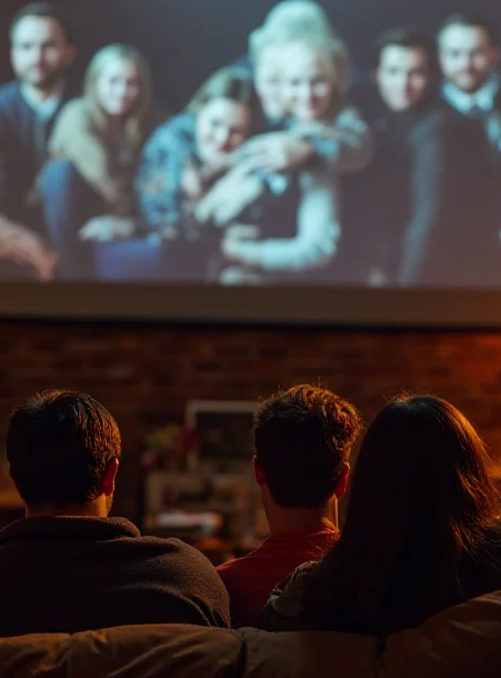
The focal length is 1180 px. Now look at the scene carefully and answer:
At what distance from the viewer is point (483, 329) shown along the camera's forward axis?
16.0 feet

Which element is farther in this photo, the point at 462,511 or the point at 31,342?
the point at 31,342

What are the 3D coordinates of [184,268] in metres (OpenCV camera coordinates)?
(-0.27, -0.30, 4.93)

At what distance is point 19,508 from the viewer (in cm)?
439

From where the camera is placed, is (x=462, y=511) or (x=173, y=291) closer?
(x=462, y=511)

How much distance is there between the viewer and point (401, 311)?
193 inches

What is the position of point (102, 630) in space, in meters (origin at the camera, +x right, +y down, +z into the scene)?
(-0.18, 0.36, 1.46)

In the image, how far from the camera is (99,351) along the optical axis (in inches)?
195

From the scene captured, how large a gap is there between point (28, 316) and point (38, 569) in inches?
135

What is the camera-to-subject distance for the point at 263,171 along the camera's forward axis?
492 centimetres

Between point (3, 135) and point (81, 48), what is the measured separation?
0.49 meters

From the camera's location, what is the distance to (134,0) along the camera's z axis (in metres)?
4.88

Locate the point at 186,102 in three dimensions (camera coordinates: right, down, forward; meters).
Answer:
(-0.27, -0.98, 4.91)

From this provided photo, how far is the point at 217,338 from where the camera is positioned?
494cm

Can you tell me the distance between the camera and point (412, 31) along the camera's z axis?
488cm

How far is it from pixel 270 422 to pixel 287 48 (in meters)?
3.27

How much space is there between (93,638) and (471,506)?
536 mm

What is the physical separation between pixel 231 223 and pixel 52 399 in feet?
10.4

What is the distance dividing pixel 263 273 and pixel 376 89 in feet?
2.93

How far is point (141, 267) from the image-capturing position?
16.2 feet

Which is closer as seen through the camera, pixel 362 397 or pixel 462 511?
pixel 462 511
